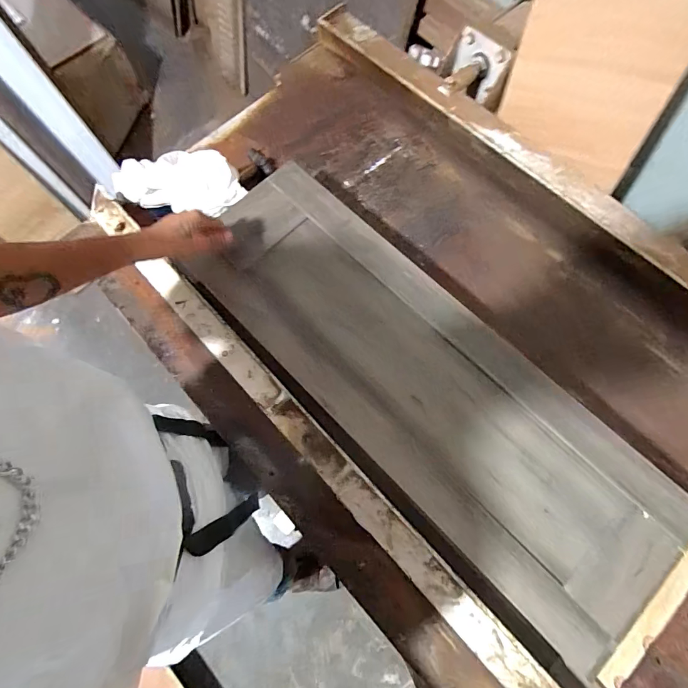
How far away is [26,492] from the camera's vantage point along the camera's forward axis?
0.723ft

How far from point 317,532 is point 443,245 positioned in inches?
22.93

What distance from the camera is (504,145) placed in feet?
2.69

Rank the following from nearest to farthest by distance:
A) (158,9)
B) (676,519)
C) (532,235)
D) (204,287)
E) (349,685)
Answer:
1. (676,519)
2. (204,287)
3. (532,235)
4. (349,685)
5. (158,9)

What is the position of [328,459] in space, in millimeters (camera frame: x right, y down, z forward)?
(-26, 191, 654)

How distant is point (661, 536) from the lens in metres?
0.54

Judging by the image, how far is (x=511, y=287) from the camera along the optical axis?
29.66 inches

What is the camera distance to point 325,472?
0.65 metres

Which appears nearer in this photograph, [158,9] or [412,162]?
[412,162]

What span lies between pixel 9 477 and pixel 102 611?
0.10 m

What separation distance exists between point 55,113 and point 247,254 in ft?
4.11

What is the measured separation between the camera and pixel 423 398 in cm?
60.9

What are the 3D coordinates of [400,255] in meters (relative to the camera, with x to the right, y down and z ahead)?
(0.097, -0.151, 0.678)

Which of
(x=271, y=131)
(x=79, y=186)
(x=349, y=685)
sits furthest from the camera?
(x=79, y=186)

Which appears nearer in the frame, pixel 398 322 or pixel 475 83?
pixel 398 322

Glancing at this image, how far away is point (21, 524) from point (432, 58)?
4.799 ft

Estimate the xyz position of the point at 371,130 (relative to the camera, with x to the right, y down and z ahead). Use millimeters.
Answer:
(61, -480, 889)

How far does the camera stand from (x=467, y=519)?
55.4cm

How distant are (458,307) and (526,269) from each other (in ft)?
0.70

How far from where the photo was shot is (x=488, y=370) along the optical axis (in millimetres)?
618

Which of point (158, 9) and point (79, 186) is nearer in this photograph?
point (79, 186)

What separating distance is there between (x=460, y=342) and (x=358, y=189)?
0.41 meters

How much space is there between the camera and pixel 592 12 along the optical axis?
747 millimetres
